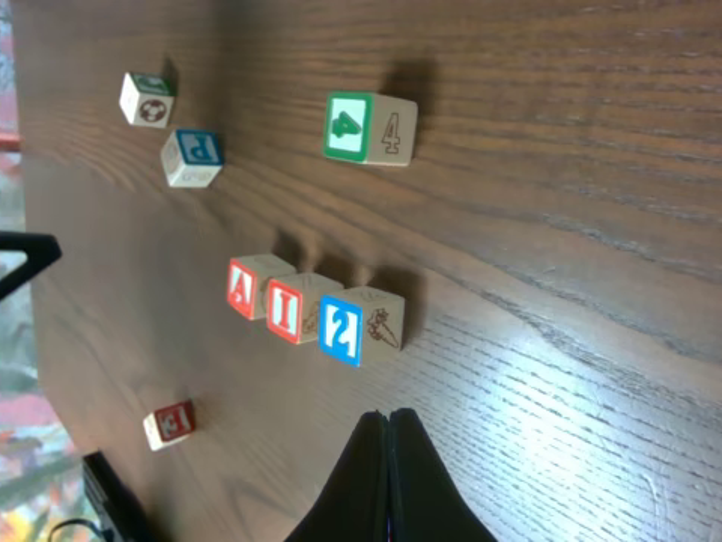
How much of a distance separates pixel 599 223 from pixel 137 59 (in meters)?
0.43

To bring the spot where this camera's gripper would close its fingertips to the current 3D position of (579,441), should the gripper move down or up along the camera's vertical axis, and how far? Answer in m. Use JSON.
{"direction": "down", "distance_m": 0.032}

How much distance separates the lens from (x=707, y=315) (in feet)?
0.49

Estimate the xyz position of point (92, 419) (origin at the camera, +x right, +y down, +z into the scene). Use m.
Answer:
(-0.376, 0.208, 0.699)

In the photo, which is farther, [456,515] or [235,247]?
[235,247]

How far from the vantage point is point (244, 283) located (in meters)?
0.29

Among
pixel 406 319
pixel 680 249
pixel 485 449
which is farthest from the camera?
pixel 406 319

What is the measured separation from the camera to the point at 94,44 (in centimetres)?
51.8

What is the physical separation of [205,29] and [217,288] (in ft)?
0.62

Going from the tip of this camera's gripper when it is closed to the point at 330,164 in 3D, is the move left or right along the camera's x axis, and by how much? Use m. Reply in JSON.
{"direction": "left", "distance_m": 0.021}

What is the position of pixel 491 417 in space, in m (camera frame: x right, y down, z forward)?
(0.058, 0.065, 0.214)

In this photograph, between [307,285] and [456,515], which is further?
[307,285]

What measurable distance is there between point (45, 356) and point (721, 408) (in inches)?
38.74

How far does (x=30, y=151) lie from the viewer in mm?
769

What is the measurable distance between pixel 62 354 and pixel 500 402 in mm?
776

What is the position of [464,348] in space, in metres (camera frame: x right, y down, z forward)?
(0.047, 0.035, 0.220)

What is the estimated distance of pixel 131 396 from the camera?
1.847 feet

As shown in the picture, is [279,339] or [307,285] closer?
[307,285]

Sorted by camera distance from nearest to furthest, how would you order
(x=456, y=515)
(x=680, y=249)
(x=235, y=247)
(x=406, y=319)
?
(x=456, y=515), (x=680, y=249), (x=406, y=319), (x=235, y=247)

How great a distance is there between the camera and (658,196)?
6.15 inches

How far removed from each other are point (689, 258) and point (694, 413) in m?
0.05

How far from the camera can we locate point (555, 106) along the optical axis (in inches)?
6.98

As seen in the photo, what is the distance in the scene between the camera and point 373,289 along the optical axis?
252 millimetres

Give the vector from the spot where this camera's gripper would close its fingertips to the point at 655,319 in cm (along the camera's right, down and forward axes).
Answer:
(9.6, -1.8, 6.6)

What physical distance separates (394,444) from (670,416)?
131mm

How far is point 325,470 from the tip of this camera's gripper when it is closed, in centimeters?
23.4

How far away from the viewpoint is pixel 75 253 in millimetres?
657
